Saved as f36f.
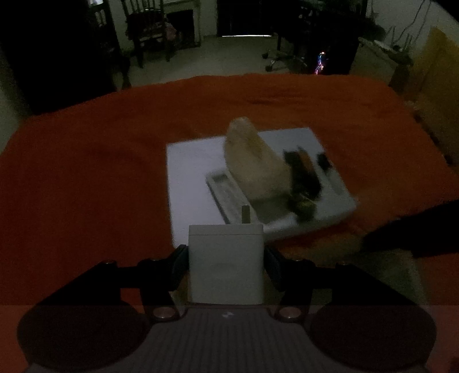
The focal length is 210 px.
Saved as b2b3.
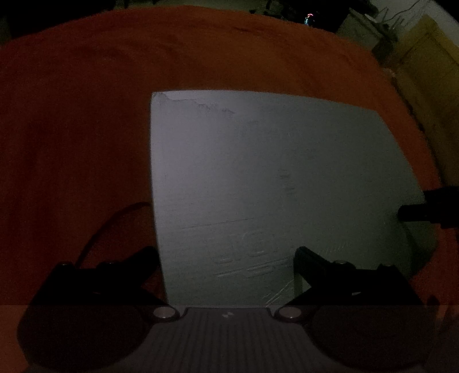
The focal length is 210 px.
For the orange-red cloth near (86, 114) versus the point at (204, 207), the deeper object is the orange-red cloth near (86, 114).
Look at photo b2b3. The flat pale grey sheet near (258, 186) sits 14.6 cm from the camera.
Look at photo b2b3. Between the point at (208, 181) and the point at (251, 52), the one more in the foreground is the point at (208, 181).
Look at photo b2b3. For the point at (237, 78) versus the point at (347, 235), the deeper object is the point at (237, 78).
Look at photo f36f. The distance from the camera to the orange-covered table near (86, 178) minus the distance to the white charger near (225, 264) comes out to 32.6 cm.
